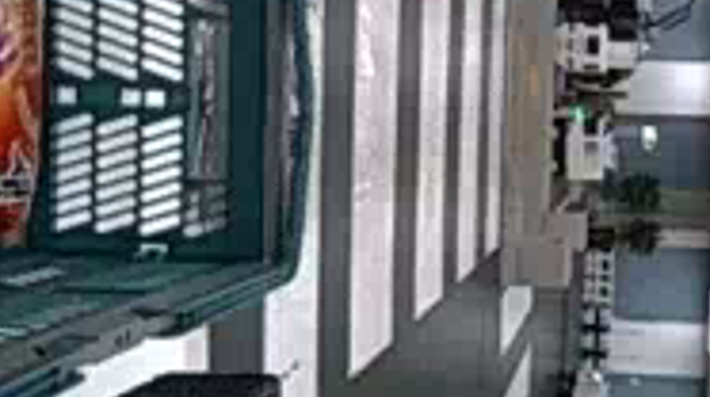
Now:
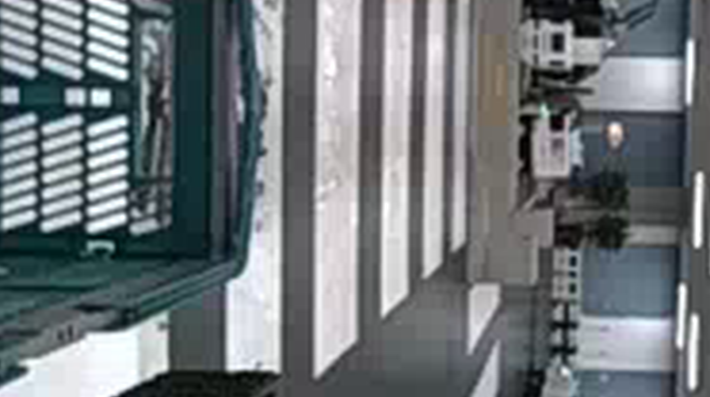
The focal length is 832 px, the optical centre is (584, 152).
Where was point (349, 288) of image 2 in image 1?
[384, 291]
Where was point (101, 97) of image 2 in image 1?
[155, 98]
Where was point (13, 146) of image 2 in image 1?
[69, 147]
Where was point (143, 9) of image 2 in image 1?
[198, 9]
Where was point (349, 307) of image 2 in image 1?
[383, 310]
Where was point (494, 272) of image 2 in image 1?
[526, 275]
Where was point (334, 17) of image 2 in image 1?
[371, 18]
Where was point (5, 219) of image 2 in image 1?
[61, 220]
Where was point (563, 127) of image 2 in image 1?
[596, 131]
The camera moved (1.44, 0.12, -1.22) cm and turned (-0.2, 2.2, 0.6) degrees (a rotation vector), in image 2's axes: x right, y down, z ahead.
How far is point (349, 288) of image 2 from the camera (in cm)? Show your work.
In image 1: (384, 291)
Lens distortion: small
Without the rotation = (384, 291) rotated by (0.2, -2.2, -0.6) degrees = (351, 292)
Parallax in y = 292 - 288 = 4 px, too small to triangulate
Depth by eye: about 363.7 cm
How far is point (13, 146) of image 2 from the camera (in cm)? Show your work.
In image 1: (69, 147)
Lens distortion: too large to triangulate
Depth by eye: about 47.1 cm
